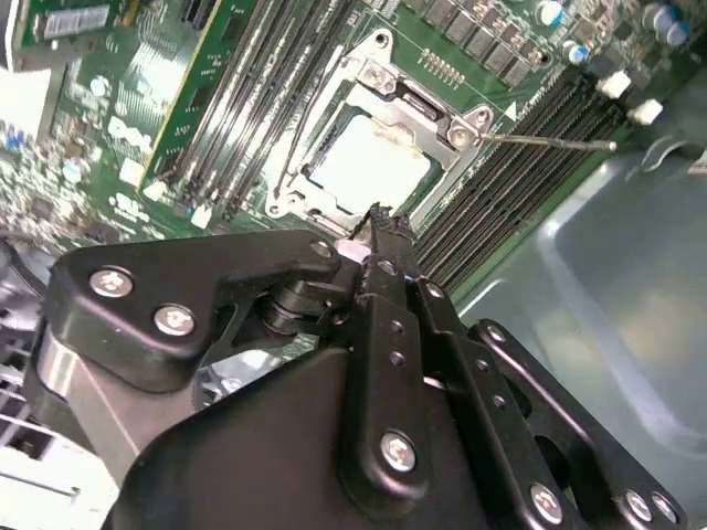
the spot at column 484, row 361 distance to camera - 10 centimetres
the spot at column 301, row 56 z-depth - 18 centimetres
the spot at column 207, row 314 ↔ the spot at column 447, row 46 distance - 16 centimetres
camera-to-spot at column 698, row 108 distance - 18 centimetres
